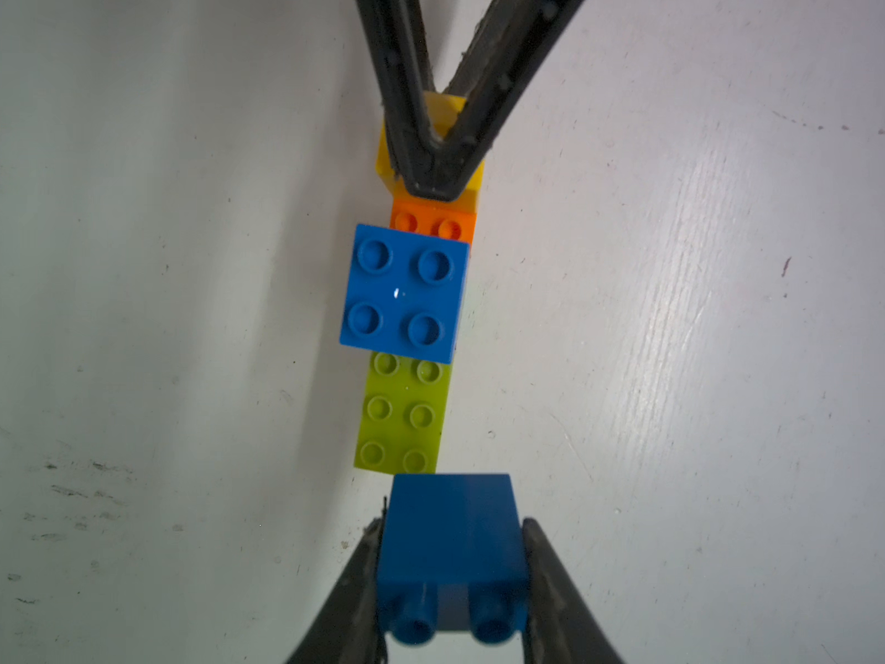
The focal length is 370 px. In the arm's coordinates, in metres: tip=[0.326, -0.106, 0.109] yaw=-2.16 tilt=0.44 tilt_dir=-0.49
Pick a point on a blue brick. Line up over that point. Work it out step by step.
Blue brick: pixel (451, 552)
Spot straight below the gripper: (456, 538)
Gap right in the image ≈ -0.001 m
Gap up in the image ≈ 0.007 m (as if seen from straight overhead; perspective puts the point's pixel below the landing spot)
Image right, in the arm's axes = (cos(yaw), sin(yaw)) = (cos(-2.16), sin(-2.16)) = (-0.556, -0.831)
Image up, in the arm's axes = (-sin(yaw), cos(yaw)) = (0.831, -0.556)
Move = gap right * image right + gap up * image up = -0.001 * (-0.556, -0.831) + 0.007 * (0.831, -0.556) = (0.006, -0.003) m
New position = tip + move = (0.326, -0.106) + (0.006, -0.003) = (0.332, -0.109) m
Distance to move = sqrt(0.006^2 + (-0.003)^2) = 0.007 m
Already lined up (within 0.02 m)? 0.007 < 0.02, so yes
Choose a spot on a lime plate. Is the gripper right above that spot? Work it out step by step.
Lime plate: pixel (403, 414)
Spot straight below the gripper: (456, 538)
Gap right in the image ≈ -0.022 m
Gap up in the image ≈ 0.019 m
Image right, in the arm's axes = (cos(yaw), sin(yaw)) = (cos(-2.16), sin(-2.16)) = (-0.556, -0.831)
Image up, in the arm's axes = (-sin(yaw), cos(yaw)) = (0.831, -0.556)
Move = gap right * image right + gap up * image up = -0.022 * (-0.556, -0.831) + 0.019 * (0.831, -0.556) = (0.028, 0.008) m
New position = tip + move = (0.326, -0.106) + (0.028, 0.008) = (0.354, -0.098) m
Distance to move = sqrt(0.028^2 + 0.008^2) = 0.029 m
Lined up (within 0.02 m)? 0.029 >= 0.02, so no
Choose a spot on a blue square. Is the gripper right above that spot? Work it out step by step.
Blue square: pixel (405, 293)
Spot straight below the gripper: (456, 538)
Gap right in the image ≈ -0.017 m
Gap up in the image ≈ 0.060 m
Image right, in the arm's axes = (cos(yaw), sin(yaw)) = (cos(-2.16), sin(-2.16)) = (-0.556, -0.831)
Image up, in the arm's axes = (-sin(yaw), cos(yaw)) = (0.831, -0.556)
Move = gap right * image right + gap up * image up = -0.017 * (-0.556, -0.831) + 0.060 * (0.831, -0.556) = (0.059, -0.019) m
New position = tip + move = (0.326, -0.106) + (0.059, -0.019) = (0.385, -0.125) m
Distance to move = sqrt(0.059^2 + (-0.019)^2) = 0.062 m
Lined up (within 0.02 m)? 0.062 >= 0.02, so no
